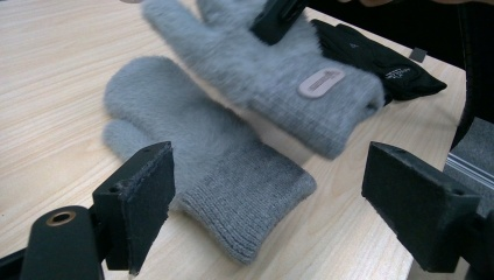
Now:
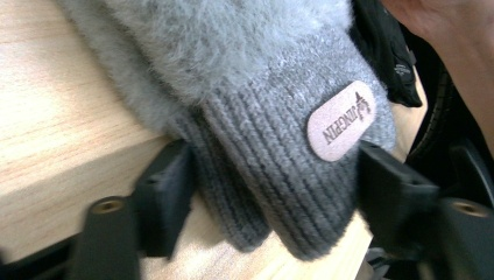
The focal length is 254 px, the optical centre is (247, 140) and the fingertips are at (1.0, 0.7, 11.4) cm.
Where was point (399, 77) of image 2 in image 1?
[398, 80]
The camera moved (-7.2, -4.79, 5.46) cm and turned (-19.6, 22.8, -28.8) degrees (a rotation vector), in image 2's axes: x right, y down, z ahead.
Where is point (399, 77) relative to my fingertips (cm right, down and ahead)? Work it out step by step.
In image 1: (398, 80)
Lens distortion: small
With the camera's turn undone = (398, 80) rotated by (19.6, -22.8, 28.8) degrees = (322, 54)
Parallax in x = 322 − 399 = -77 px
Pixels from centre = 322 − 247 = 75 px
Depth = (focal length × move right − pixels from centre × move ahead) / parallax = (254 × (-7.2) − 75 × 5.46) / (-77) = (-1828.8 − 409.5) / (-77) = -2238.3 / (-77) = 29.1 cm
Right of the camera ≈ 17.6 cm
Down from the camera ≈ -7.2 cm
Offset = (right, down, depth) − fingertips = (17.6, -7.2, 29.1) − (1.0, 0.7, 11.4) = (16.6, -7.9, 17.7) cm
Would the fingertips close on that exact spot? no
